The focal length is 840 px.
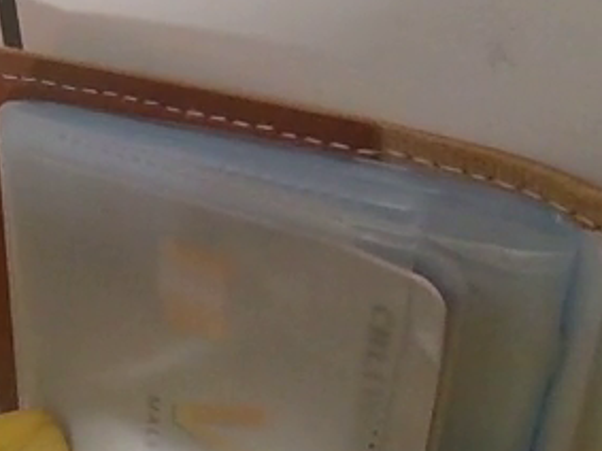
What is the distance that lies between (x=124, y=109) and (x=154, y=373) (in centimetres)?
3.2

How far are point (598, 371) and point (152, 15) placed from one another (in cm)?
6.3

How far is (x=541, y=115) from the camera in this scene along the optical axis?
0.266ft

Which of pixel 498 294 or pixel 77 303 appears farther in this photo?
pixel 77 303

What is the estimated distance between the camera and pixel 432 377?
8.4 cm

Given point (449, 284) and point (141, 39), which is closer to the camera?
point (449, 284)

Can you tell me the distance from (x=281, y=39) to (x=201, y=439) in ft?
0.157

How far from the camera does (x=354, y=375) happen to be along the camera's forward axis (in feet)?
0.287

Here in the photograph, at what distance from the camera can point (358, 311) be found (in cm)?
8.5

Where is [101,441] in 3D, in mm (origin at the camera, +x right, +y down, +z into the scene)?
(-27, 29, 110)

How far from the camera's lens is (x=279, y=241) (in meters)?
0.086

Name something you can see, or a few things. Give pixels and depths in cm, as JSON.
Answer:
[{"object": "credit cards", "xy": [256, 328], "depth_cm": 9.1}]

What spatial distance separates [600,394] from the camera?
0.081 meters

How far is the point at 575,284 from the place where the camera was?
8.1cm

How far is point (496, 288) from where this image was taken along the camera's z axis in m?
0.081

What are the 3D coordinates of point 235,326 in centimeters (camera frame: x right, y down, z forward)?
(-0.7, 1.1, 9.2)

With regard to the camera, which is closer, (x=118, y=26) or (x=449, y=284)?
(x=449, y=284)

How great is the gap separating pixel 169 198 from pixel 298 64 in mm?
20
